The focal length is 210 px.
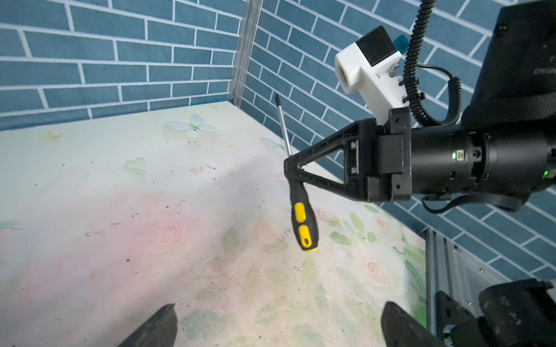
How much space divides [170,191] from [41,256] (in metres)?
0.161

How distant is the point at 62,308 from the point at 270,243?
24.9 cm

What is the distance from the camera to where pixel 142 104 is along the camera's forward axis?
51.2 cm

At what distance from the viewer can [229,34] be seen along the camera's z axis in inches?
23.75

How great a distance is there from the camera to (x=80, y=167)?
0.329 metres

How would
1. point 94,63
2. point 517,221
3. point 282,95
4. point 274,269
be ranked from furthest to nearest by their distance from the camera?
1. point 282,95
2. point 517,221
3. point 94,63
4. point 274,269

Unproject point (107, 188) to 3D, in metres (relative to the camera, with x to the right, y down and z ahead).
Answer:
(-0.262, 0.022, 0.318)

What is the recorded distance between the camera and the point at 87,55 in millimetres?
392

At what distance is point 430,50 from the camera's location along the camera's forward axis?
1.414 feet

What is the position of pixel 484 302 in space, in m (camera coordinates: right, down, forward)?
(0.288, 0.168, 0.277)

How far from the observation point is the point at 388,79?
0.193 meters

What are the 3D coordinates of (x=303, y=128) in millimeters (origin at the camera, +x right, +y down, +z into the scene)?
(77, -127, 650)

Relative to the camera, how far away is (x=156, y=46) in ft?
1.552

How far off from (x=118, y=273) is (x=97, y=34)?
0.396 metres

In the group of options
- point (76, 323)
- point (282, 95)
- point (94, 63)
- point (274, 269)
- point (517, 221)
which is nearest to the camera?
point (76, 323)

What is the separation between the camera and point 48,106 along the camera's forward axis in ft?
1.261

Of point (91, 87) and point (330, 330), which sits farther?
point (91, 87)

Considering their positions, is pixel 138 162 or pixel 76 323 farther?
pixel 138 162

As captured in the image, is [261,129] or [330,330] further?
[261,129]

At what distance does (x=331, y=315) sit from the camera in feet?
0.947

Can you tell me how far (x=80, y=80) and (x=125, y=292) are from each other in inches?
15.42

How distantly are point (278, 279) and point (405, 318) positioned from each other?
25.0 centimetres

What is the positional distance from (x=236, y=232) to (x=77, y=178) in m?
0.248
